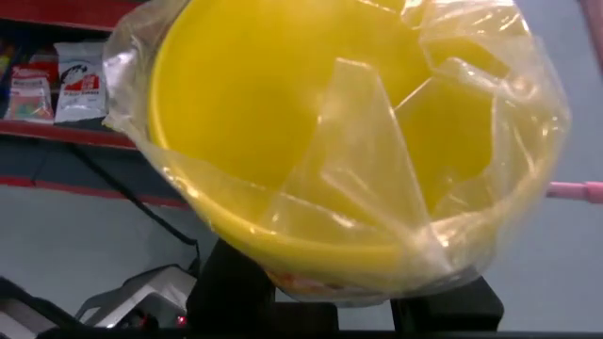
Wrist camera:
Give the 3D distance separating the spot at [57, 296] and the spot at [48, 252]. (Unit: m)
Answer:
Roughly 0.171 meters in a straight line.
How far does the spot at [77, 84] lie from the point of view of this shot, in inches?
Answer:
Somewhere near 31.8 inches.
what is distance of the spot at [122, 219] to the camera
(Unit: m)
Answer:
1.212 meters.
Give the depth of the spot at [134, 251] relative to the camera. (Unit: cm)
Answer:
Close to 117.6 centimeters.
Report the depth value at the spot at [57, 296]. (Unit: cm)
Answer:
Maybe 111.1 centimeters.
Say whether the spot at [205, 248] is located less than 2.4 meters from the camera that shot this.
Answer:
Yes.
